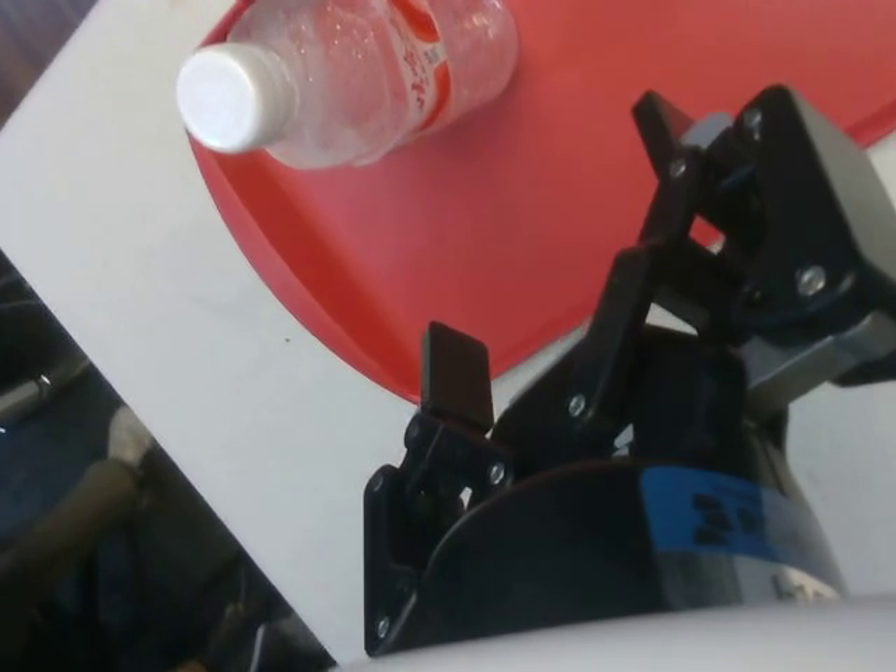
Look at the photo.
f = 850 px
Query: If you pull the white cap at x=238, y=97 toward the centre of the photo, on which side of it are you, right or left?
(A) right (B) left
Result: A
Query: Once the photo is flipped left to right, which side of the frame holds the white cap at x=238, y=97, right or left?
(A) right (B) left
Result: A
